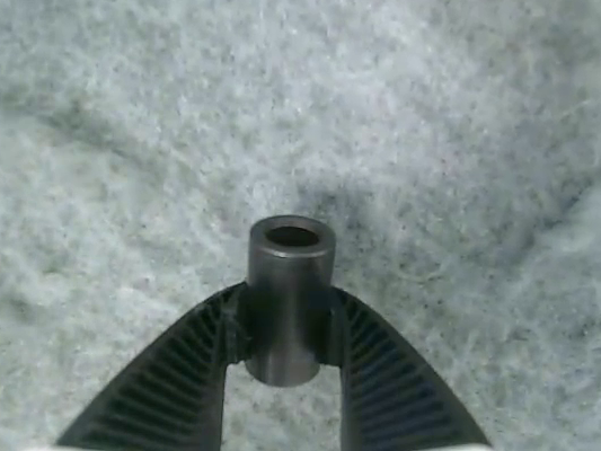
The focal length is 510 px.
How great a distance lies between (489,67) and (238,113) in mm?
65

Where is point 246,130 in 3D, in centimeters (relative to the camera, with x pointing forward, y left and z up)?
(12.8, 1.4, 2.4)

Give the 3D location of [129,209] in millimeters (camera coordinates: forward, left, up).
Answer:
(128, 43, 4)

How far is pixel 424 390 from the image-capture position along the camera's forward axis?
9.3 centimetres

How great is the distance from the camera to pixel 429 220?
135mm

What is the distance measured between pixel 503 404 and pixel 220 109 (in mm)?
111

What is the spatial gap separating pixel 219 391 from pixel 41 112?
79mm

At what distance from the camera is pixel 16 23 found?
12.0 cm

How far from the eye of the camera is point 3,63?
0.121 metres

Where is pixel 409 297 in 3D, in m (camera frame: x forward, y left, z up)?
(0.137, -0.029, -0.019)

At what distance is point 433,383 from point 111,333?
82mm

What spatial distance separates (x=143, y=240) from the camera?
12.9 centimetres

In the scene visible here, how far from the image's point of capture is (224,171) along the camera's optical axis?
5.07 inches

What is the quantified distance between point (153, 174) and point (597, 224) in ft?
0.386

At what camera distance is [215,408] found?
9.6 centimetres

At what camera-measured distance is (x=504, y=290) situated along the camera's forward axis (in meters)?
0.139

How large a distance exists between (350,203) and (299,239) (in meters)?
0.023

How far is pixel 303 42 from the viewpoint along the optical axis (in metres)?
0.126
